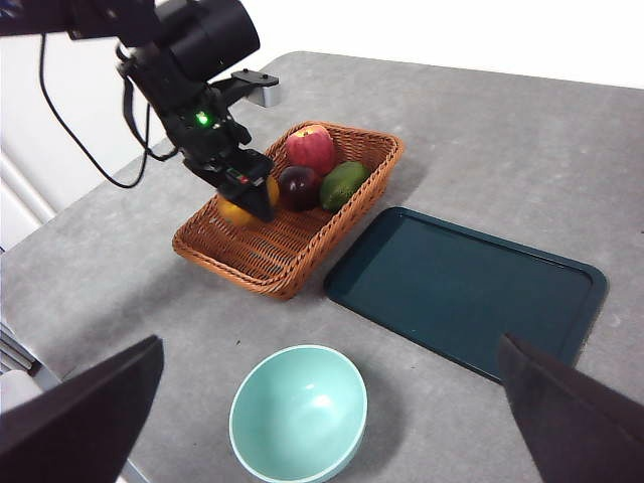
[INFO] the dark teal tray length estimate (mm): 272
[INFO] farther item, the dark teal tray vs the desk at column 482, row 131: desk
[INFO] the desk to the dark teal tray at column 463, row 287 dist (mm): 297
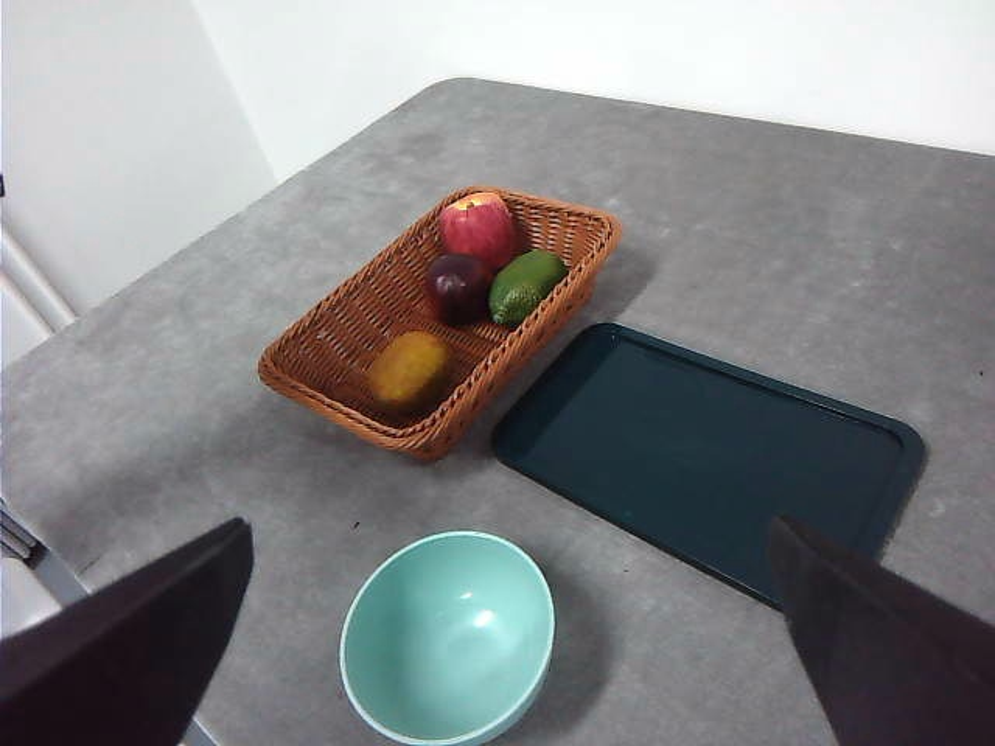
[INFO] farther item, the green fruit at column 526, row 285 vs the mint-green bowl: green fruit
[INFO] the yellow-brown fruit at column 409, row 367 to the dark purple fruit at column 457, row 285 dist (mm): 95
